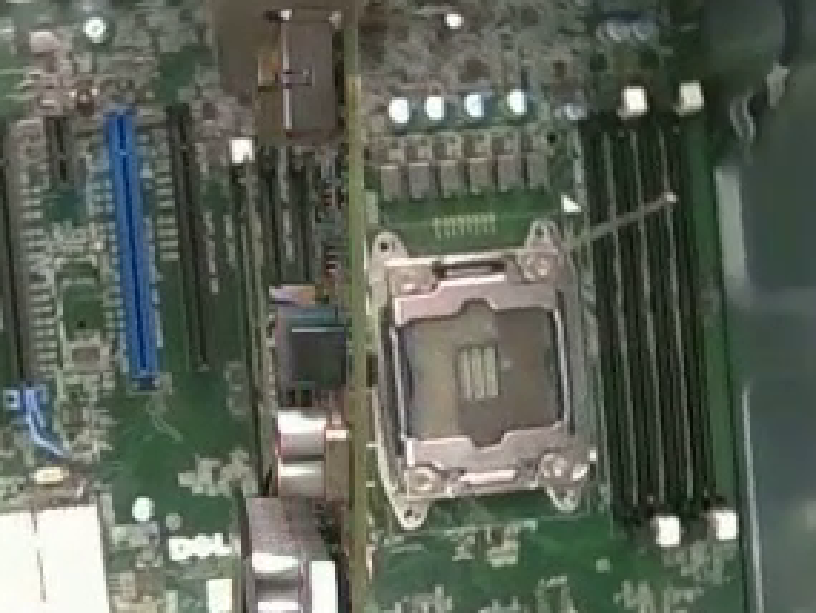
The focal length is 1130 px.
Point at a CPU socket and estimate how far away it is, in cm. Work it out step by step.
Pixel: (485, 393)
Opposite edges: (468, 257), (490, 493)
Size in the image = √((490 − 468)² + (493 − 257)²) = 237 px
Real size ≈ 8.3 cm
Depth = focal length × real size / size in the image = 1130 × 8.3 / 237 = 39.6 cm
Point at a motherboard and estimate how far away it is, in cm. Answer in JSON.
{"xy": [52, 247], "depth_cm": 38.5}
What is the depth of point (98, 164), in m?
0.385
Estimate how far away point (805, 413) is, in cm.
35.8
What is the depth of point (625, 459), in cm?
39.8
